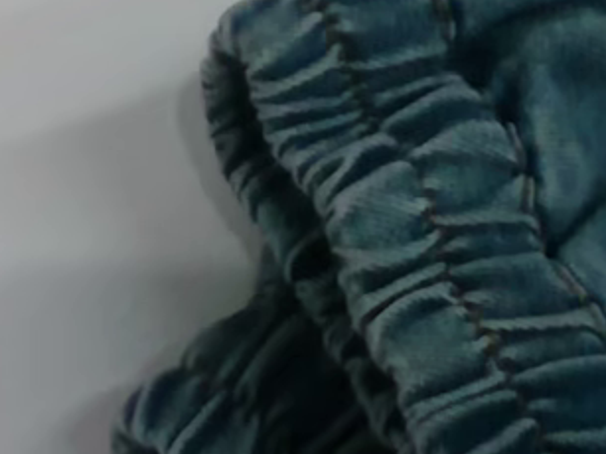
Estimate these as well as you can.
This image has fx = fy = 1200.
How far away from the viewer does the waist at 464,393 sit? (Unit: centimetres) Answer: 17.2
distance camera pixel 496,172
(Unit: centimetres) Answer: 18.7
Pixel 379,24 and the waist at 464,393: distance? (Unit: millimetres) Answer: 60
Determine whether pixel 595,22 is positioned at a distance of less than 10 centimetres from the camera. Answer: No.
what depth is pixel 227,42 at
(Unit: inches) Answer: 7.5
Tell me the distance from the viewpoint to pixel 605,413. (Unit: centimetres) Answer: 17.3
